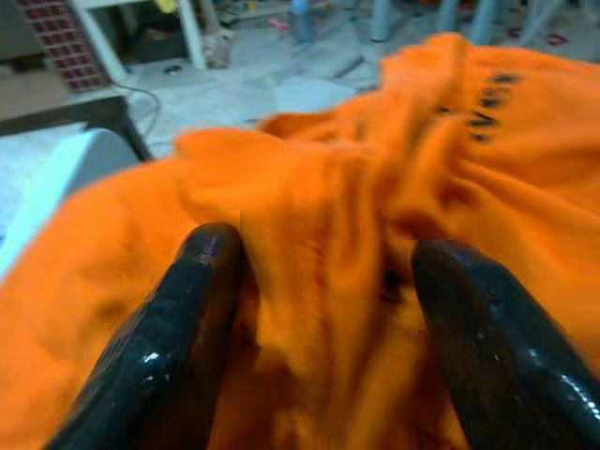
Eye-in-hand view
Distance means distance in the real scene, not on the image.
1. The spot at pixel (464, 133) and the spot at pixel (396, 127): distance? Reply in plain English.
Around 2.6 cm, point to point.
2. Find the distance between the spot at pixel (464, 133) and the camera. Reply in plain English.
Roughly 13.0 cm from the viewpoint.
3. How far is the spot at pixel (380, 346) from me, looking through this camera? Reply in plain English.
Roughly 9.0 cm from the viewpoint.
4. Depth of the spot at pixel (346, 172) from the viewer? Reply in plain English.
Roughly 9.7 cm.
5. depth from camera for the spot at pixel (374, 285)
Reply in plain English.
I'd estimate 8.9 cm.
